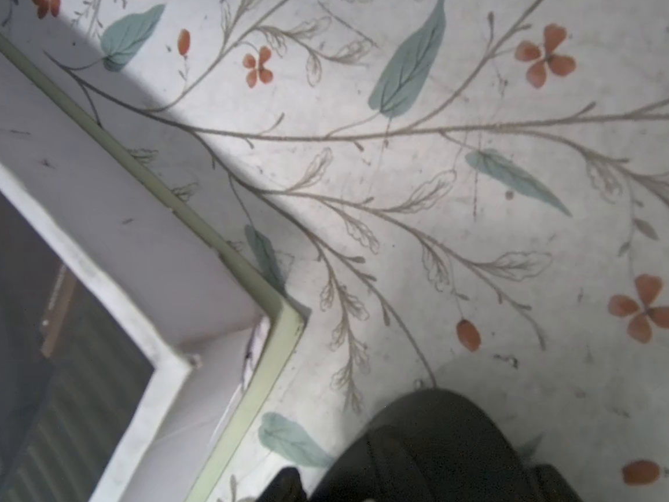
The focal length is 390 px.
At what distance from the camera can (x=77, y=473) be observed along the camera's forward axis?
10.1 cm

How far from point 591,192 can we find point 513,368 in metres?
0.044

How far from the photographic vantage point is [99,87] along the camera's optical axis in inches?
6.39

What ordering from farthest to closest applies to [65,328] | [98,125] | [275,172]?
[98,125] → [275,172] → [65,328]

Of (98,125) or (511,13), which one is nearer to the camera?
(511,13)

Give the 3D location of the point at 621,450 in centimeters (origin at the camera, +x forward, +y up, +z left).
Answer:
(7.7, -4.3, -6.6)

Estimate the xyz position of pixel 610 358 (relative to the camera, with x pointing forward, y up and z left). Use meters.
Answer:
(0.079, -0.024, -0.064)

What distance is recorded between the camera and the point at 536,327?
8.7 cm

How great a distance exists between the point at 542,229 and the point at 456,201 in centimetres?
2.3

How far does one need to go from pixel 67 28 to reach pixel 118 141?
0.159 ft

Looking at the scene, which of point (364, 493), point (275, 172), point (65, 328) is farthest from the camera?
point (275, 172)

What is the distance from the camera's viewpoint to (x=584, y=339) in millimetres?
82

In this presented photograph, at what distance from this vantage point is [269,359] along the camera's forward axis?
0.122 metres

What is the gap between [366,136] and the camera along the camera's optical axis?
0.365ft

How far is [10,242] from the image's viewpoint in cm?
11.2

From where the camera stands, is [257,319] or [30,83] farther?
[30,83]

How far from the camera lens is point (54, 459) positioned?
0.105m

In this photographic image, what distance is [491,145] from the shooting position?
9.5 cm

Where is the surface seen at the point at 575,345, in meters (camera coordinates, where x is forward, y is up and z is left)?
(0.083, -0.021, -0.058)

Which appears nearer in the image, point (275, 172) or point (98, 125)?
point (275, 172)

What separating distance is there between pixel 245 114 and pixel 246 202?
0.086ft

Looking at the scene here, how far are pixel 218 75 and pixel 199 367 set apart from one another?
0.294ft
